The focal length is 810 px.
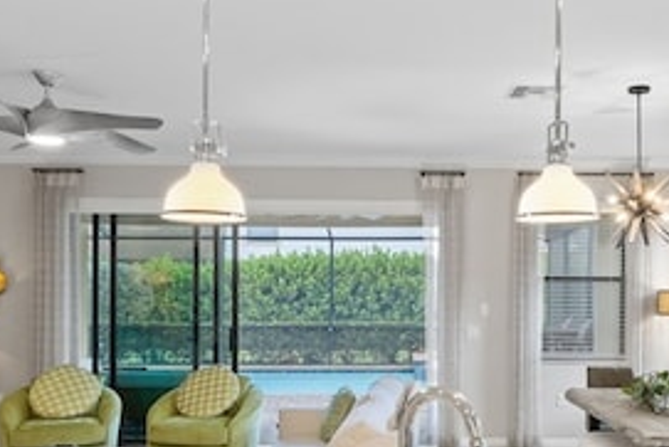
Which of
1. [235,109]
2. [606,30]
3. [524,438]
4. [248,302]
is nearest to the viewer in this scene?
[606,30]

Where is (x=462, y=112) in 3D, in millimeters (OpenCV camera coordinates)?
(894, -752, 5628)

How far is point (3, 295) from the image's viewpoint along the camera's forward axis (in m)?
7.62

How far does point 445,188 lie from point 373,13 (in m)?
3.69

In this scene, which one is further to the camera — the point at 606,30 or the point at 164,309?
the point at 164,309

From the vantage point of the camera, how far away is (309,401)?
8593mm

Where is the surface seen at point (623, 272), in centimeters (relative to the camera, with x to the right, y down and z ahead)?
(268, 46, 731)

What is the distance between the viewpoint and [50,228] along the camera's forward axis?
7.53 metres

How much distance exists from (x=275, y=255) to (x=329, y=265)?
30.6 inches

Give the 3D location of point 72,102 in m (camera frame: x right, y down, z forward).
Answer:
(-1.71, -0.78, 5.69)

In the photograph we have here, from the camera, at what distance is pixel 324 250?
9.45m

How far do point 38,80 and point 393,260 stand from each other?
5.17 metres

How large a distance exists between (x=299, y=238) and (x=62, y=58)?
4.86m

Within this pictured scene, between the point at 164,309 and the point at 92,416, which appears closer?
the point at 92,416

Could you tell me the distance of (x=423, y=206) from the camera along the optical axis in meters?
7.37

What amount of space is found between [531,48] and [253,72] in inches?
63.8

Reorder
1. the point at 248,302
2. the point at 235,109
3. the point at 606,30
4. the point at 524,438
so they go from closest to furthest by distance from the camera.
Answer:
the point at 606,30 < the point at 235,109 < the point at 524,438 < the point at 248,302

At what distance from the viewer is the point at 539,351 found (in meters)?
7.10

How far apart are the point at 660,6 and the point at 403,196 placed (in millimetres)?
4115

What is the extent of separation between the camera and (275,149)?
7.19m

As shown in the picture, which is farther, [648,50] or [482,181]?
[482,181]

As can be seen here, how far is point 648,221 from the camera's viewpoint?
17.9ft

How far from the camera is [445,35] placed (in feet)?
13.3
